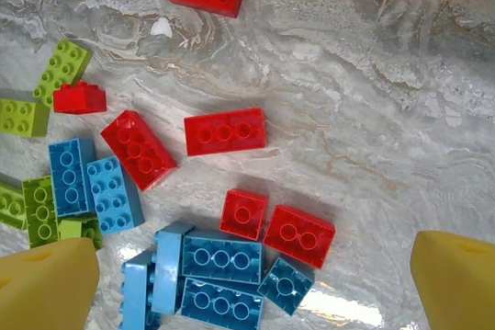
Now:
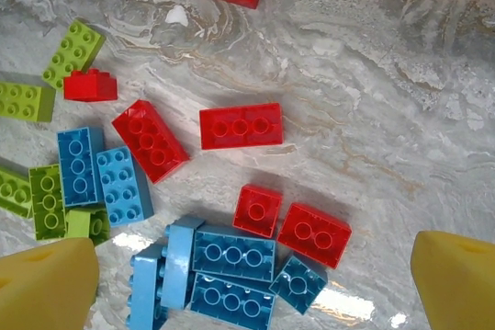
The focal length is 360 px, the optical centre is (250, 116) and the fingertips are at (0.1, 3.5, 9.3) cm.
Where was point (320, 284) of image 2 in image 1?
[307, 284]
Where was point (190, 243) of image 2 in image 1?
[178, 248]
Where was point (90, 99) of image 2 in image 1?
[80, 111]
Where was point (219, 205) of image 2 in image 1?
[208, 210]
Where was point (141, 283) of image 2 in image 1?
[133, 289]
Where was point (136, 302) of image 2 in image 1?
[128, 309]
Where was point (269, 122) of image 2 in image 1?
[252, 127]
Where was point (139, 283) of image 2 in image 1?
[130, 289]
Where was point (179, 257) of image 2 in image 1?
[168, 263]
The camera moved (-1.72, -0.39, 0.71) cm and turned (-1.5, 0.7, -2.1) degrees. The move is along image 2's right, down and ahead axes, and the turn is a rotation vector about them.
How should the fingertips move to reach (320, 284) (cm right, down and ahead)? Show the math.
Match in image 1: (307, 284)
Lens distortion: small
Without the rotation = (307, 284) rotated by (1.5, -0.7, 2.1) degrees = (296, 274)
Parallax in x = 296 − 320 = -24 px
Pixels from centre = 296 − 250 = 46 px
Depth = (focal length × move right − pixels from centre × move ahead) / parallax = (360 × (-1.72) − 46 × 0.71) / (-24) = (-619.2 − 32.66) / (-24) = -651.86 / (-24) = 27.2 cm
Right of the camera ≈ 5.4 cm
Down from the camera ≈ 12.8 cm
Offset = (right, down, depth) − fingertips = (5.4, 12.8, 27.2) − (0.1, 3.5, 9.3) = (5.3, 9.3, 17.9) cm
If I closed now, would that point be between the fingertips? no
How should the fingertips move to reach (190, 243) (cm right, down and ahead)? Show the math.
Match in image 1: (178, 248)
Lens distortion: small
Without the rotation = (178, 248) rotated by (1.5, -0.7, 2.1) degrees = (170, 235)
Parallax in x = 170 − 190 = -20 px
Pixels from centre = 170 − 250 = -80 px
Depth = (focal length × move right − pixels from centre × move ahead) / parallax = (360 × (-1.72) − (-80) × 0.71) / (-20) = (-619.2 − (-56.8)) / (-20) = -562.4 / (-20) = 28.1 cm
Right of the camera = (x − centre x) × depth / focal length = (190 − 250) × 28.1 / 360 = -4.7 cm
Down from the camera = (y − centre y) × depth / focal length = (243 − 116) × 28.1 / 360 = 9.9 cm
Offset = (right, down, depth) − fingertips = (-4.7, 9.9, 28.1) − (0.1, 3.5, 9.3) = (-4.8, 6.4, 18.8) cm
If I closed now, would that point be between the fingertips? no
